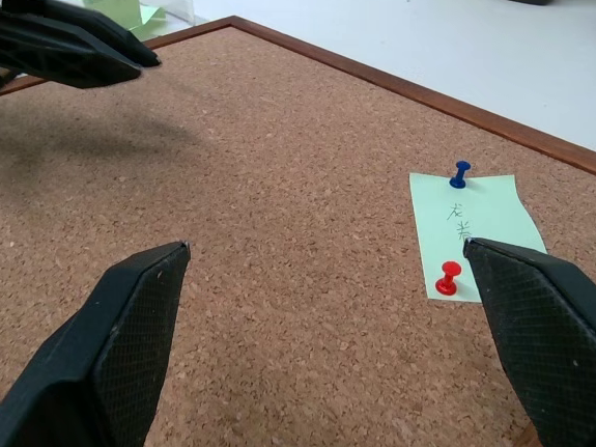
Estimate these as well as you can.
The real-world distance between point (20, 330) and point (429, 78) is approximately 31.2 cm.
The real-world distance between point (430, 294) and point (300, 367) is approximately 5.9 cm.
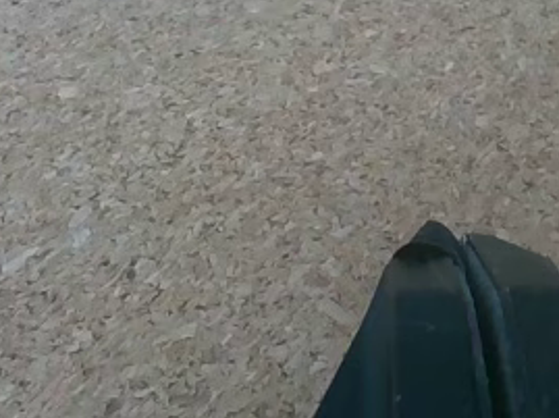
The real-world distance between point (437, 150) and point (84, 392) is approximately 6.1 cm.
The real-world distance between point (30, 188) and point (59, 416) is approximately 4.1 cm.
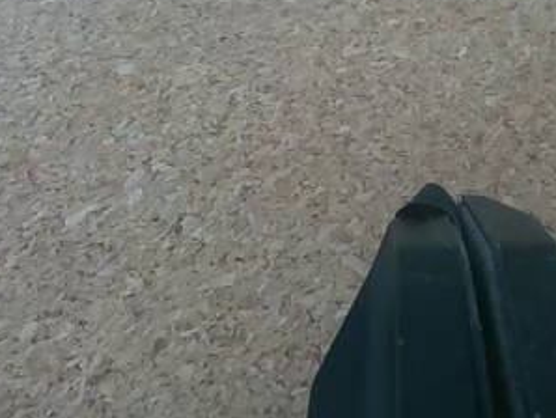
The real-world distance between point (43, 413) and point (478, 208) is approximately 6.3 cm.
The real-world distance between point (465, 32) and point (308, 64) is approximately 3.2 cm.
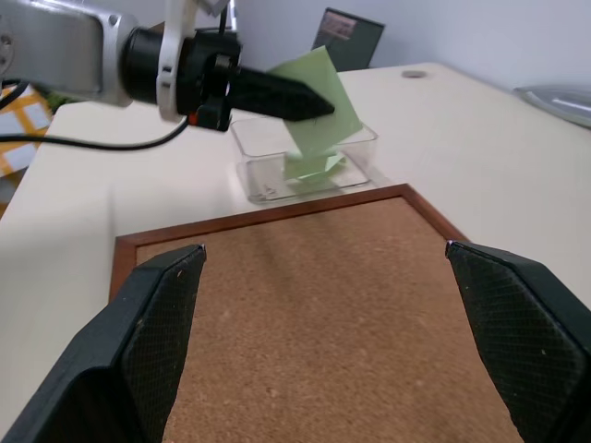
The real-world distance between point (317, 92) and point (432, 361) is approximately 20.0 cm.
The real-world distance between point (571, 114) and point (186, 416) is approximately 67.7 cm.
